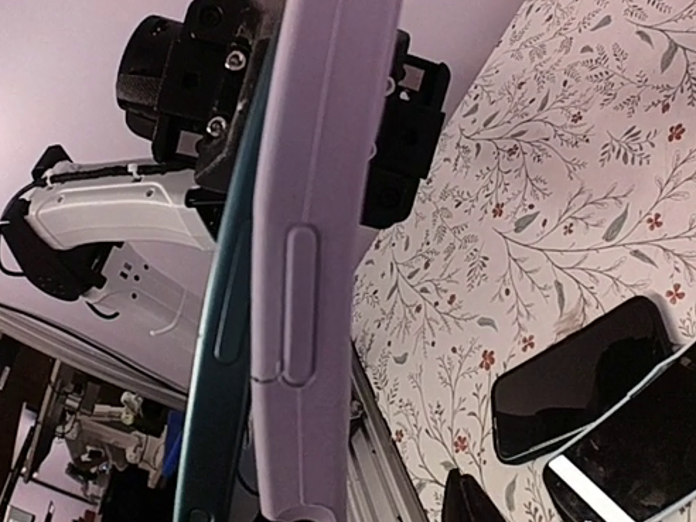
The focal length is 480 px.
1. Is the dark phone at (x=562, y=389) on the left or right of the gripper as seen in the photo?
right
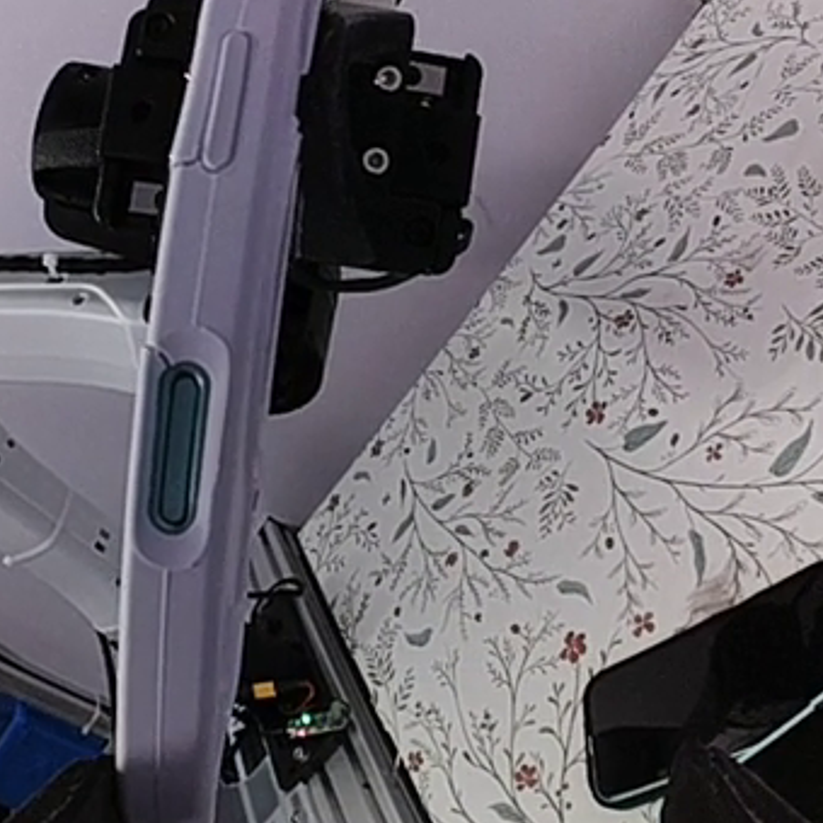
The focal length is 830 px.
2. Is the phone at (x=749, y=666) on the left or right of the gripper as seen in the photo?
right
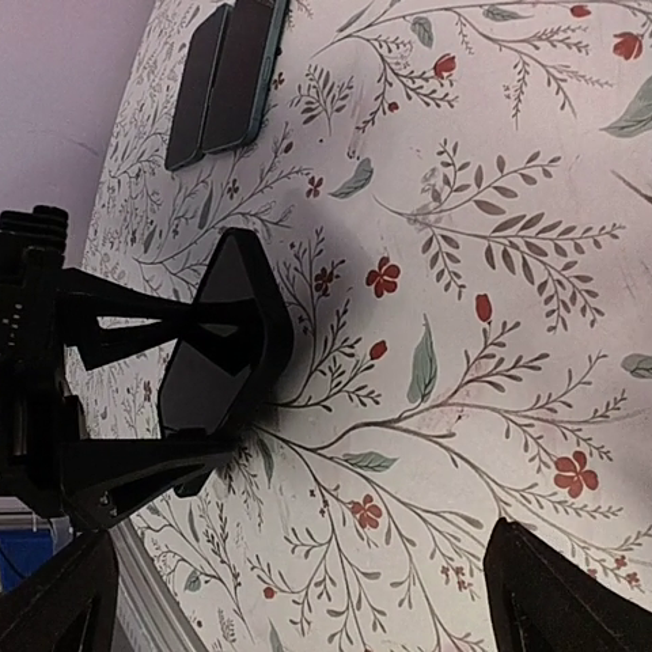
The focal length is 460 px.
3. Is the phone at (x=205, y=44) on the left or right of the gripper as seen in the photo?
left
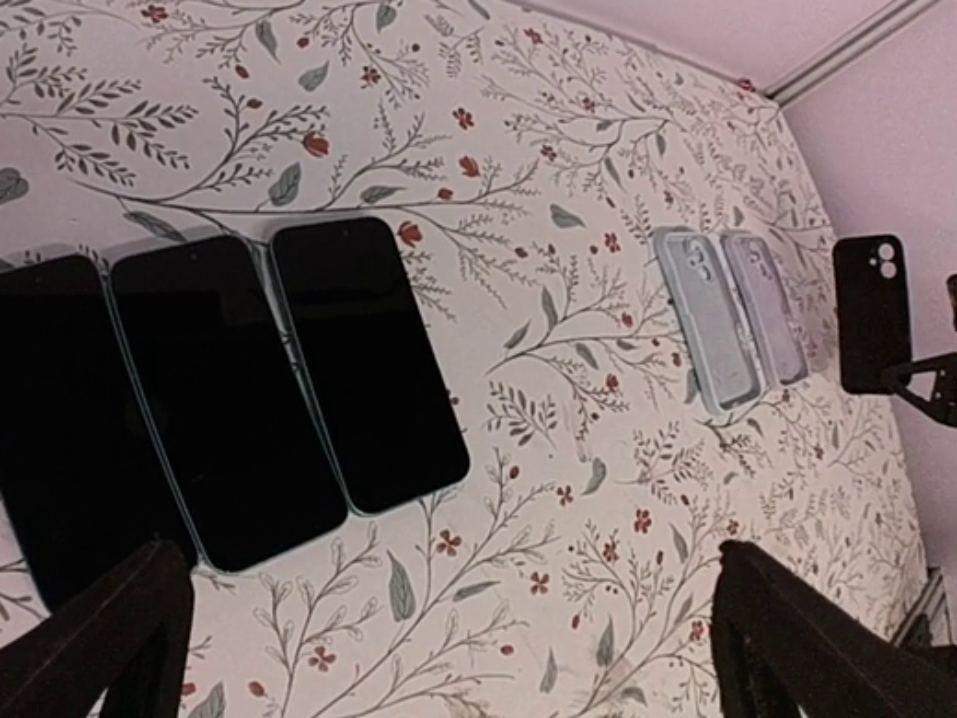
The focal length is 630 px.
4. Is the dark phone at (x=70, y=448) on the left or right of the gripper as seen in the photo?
left
